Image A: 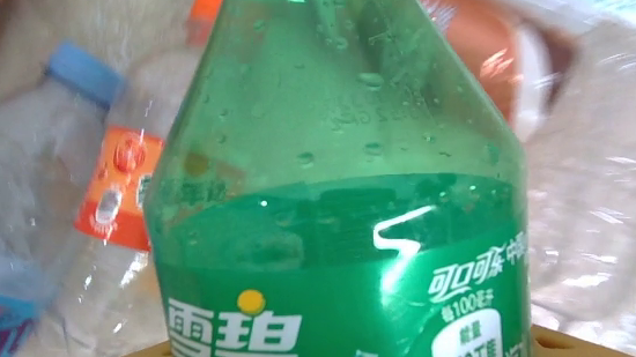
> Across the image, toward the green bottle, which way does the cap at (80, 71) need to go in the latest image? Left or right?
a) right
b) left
a) right
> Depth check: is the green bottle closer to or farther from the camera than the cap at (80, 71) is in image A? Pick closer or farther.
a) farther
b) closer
b) closer
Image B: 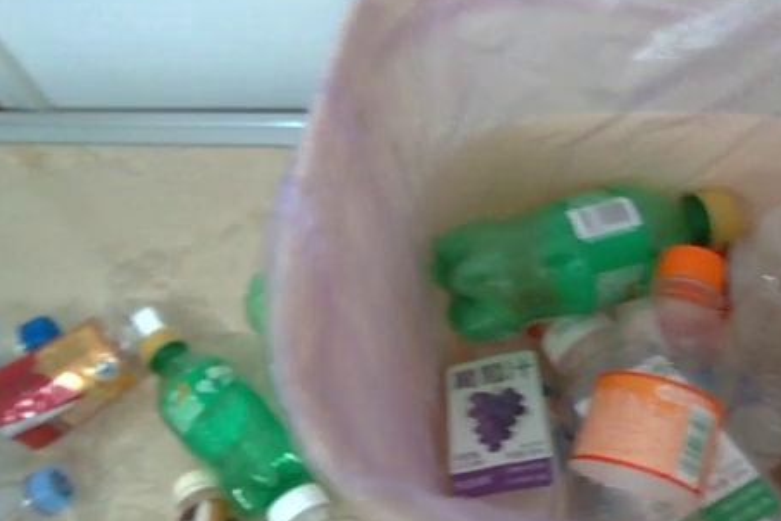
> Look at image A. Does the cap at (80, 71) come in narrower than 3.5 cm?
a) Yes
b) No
a) Yes
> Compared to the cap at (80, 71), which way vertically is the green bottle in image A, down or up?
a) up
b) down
b) down
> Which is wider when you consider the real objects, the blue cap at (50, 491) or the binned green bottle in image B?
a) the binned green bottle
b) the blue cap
a) the binned green bottle
